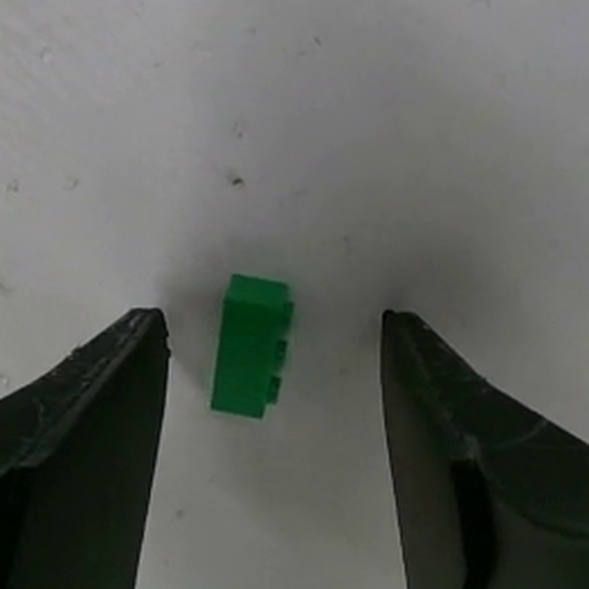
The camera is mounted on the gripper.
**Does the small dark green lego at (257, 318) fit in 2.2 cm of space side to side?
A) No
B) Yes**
B

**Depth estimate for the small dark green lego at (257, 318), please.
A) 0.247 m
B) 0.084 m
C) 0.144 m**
C

